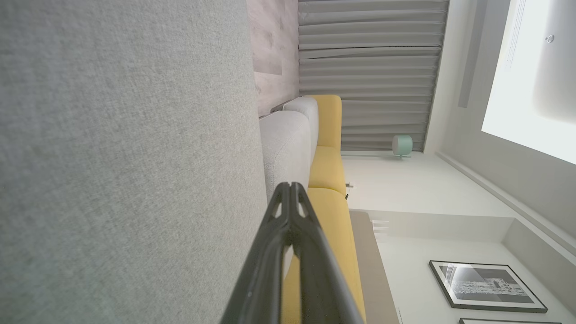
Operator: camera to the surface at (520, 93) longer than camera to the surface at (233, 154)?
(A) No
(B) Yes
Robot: B
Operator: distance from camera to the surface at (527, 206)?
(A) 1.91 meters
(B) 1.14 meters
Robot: A
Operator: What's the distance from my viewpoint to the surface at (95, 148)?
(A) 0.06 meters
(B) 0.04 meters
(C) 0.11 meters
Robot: C
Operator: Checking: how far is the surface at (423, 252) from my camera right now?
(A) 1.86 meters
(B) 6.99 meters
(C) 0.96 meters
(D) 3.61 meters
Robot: A
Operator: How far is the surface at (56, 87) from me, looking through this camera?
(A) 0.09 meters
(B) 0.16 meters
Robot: A
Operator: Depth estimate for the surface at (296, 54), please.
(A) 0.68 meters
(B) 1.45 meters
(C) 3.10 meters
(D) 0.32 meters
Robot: C
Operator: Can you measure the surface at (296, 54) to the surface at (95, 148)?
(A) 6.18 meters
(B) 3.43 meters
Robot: B
